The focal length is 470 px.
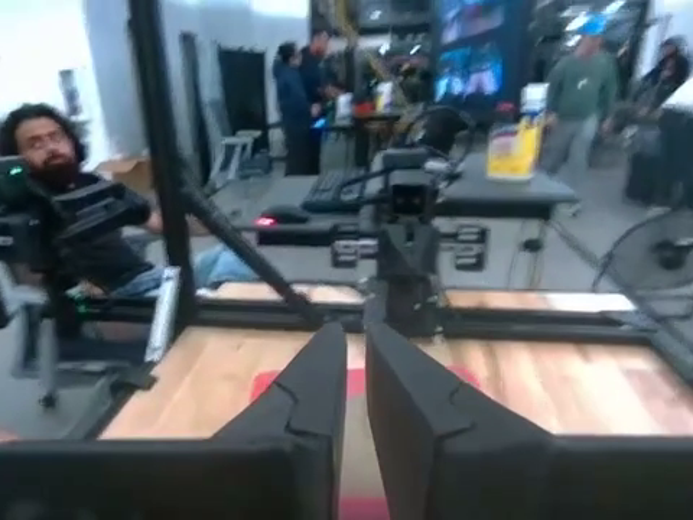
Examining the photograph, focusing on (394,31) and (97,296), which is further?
(394,31)

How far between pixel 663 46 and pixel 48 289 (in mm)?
5170

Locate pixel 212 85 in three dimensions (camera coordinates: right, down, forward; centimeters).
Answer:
(-143.3, -185.8, 489.6)

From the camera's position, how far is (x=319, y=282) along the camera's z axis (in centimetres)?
93.3

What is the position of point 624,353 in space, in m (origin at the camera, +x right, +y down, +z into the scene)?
(0.408, 0.137, 0.711)

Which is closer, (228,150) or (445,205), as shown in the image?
(445,205)

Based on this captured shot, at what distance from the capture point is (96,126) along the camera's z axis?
15.262ft

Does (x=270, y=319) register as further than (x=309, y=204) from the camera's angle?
No

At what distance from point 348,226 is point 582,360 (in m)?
0.582

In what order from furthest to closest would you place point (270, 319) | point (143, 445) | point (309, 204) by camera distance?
point (309, 204)
point (270, 319)
point (143, 445)

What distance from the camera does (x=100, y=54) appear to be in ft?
14.791

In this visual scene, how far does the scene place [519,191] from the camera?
41.88 inches

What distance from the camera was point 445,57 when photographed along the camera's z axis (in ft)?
4.356

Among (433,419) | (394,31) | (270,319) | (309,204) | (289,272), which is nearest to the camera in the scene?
(433,419)

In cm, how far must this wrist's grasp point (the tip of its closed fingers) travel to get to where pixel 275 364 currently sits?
59.6

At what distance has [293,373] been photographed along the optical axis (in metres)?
0.076

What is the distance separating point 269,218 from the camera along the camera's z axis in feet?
3.715

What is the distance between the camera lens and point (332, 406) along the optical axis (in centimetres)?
6.6

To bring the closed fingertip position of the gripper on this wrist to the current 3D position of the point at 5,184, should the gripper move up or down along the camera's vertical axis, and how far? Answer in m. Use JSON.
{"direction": "up", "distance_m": 0.136}

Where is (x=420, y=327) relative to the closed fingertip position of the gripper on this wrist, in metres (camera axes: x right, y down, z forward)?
(0.110, 0.085, 0.623)

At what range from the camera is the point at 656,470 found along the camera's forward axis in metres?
0.037

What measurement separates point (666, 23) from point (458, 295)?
477.6 centimetres

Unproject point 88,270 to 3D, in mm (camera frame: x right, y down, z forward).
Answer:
(-482, 20, 837)

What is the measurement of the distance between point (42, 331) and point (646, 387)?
5.304 ft

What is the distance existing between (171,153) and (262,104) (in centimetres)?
455.6

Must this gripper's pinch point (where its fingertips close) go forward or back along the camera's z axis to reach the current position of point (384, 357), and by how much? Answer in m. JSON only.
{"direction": "back", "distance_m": 0.022}

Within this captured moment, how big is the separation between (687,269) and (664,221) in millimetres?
310
